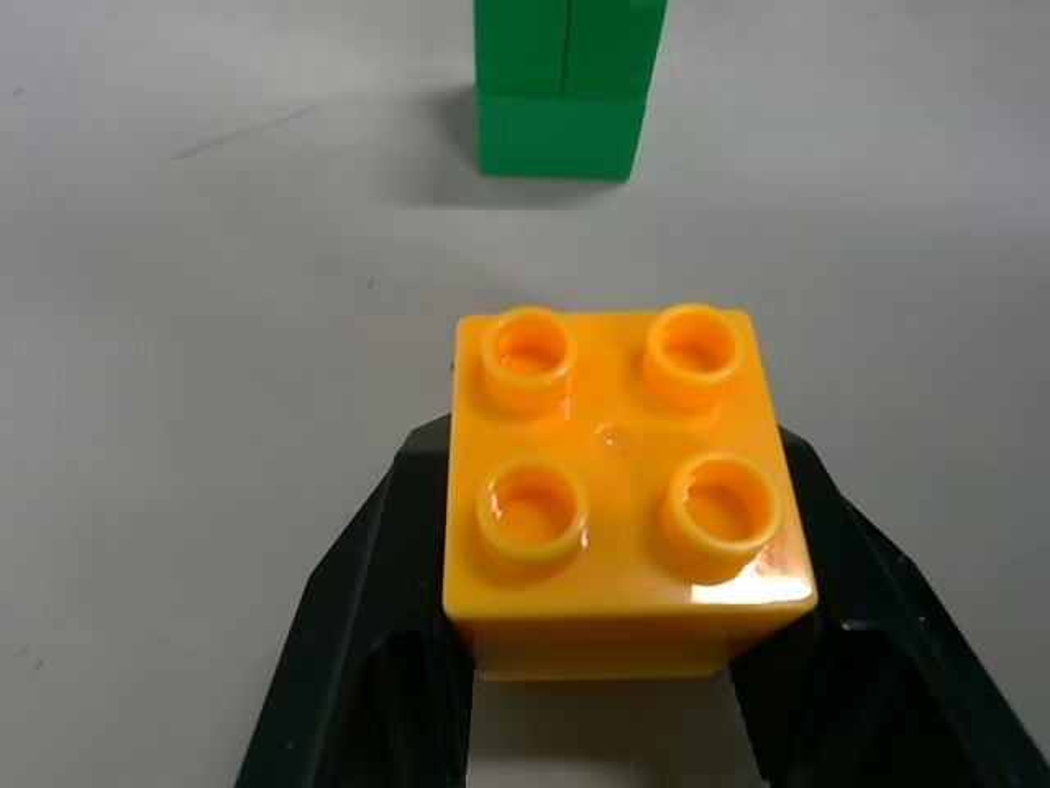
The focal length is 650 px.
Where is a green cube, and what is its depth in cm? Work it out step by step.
Position in the image: (530, 135)
Edges: (480, 133), (637, 138)
Apparent span = √((637 - 480)² + (138 - 133)²) = 157 px
Actual span ≈ 3.0 cm
Distance = focal length · actual span / apparent span = 650 · 3.0 / 157 = 12.4 cm
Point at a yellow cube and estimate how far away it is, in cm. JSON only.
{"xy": [625, 542], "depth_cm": 6.2}
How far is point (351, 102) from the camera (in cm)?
14.5
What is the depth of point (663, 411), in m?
0.070
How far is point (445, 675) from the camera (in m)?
0.063
